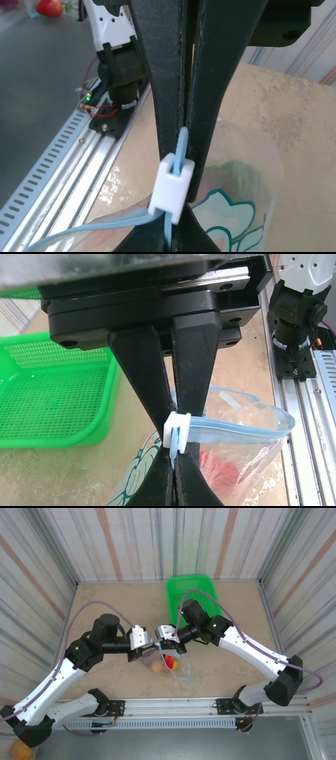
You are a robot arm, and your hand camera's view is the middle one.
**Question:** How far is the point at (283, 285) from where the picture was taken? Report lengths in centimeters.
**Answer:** The range from the camera to the point at (283, 285) is 37.5 centimeters.

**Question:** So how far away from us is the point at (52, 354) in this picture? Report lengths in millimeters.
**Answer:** Along the camera's viewing axis, the point at (52, 354) is 537 millimeters out.

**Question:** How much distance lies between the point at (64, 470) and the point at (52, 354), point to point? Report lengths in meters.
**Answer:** The point at (64, 470) and the point at (52, 354) are 0.274 meters apart.

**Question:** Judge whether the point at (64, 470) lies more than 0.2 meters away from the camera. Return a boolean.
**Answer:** True

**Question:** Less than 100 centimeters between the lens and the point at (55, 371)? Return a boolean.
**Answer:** True

